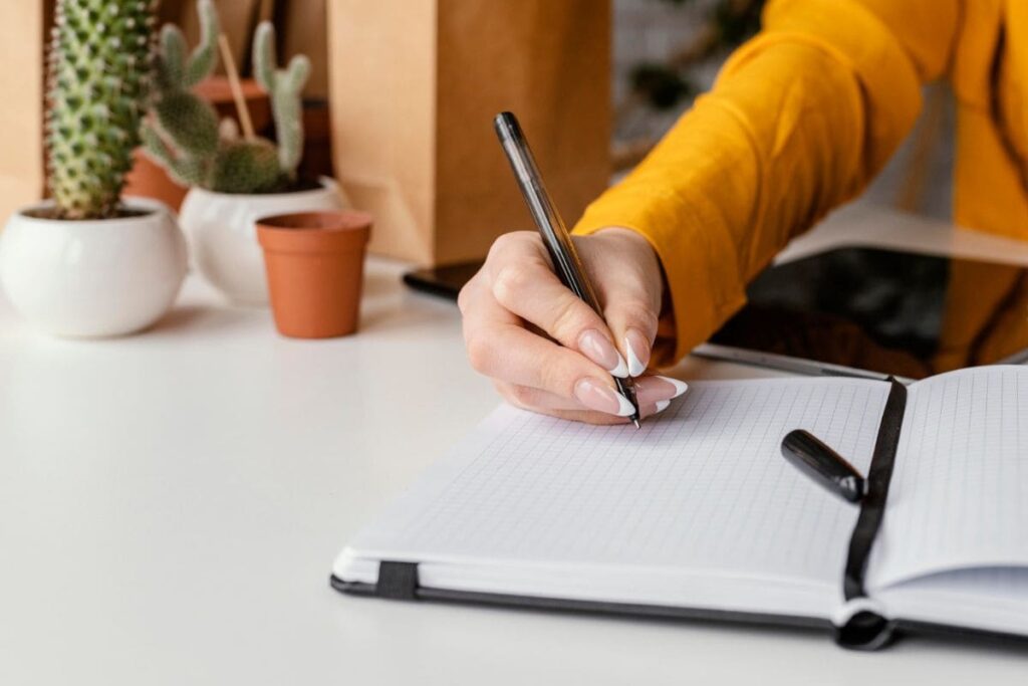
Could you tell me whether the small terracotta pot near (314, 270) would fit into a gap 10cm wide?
Yes.
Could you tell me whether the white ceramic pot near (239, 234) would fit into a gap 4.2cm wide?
No.
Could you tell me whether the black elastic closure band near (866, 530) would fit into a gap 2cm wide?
Yes.
